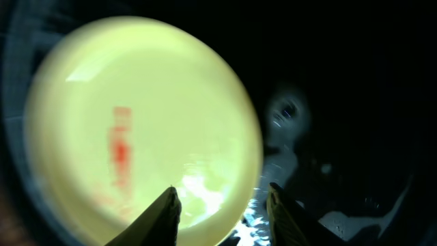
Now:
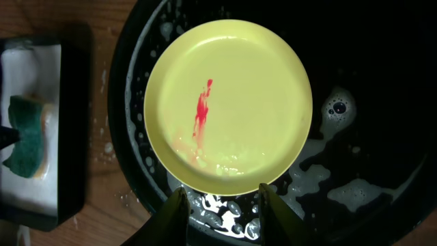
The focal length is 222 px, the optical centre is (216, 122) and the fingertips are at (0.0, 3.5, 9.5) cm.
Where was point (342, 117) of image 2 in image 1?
[293, 123]
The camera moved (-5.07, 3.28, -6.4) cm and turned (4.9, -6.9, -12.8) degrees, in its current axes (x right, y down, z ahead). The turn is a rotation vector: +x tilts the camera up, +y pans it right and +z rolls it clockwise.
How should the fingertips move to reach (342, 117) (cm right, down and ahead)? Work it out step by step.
In image 1: (293, 123)
Lens distortion: small
With the camera's turn undone = (293, 123) rotated by (-4.9, 6.9, 12.8) degrees = (320, 164)
Shift in y = 164 - 117 = 47 px
Pixels from centre = 164 - 122 = 42 px
Depth = (focal length * move down - pixels from centre * move ahead) / shift = (222 * 3.28 - 42 * (-6.4)) / 47 = (728.16 - (-268.8)) / 47 = 996.96 / 47 = 21.2 cm
Right of the camera = (x - centre x) * depth / focal length = (342 - 216) * 21.2 / 222 = 12.0 cm
Down from the camera = (y - centre y) * depth / focal length = (117 - 122) * 21.2 / 222 = -0.5 cm
From the fingertips = (right, down, depth) - fingertips = (12.0, -0.5, 21.2) - (0.0, 3.5, 9.5) = (12.0, -4.0, 11.7) cm
Between the fingers? no
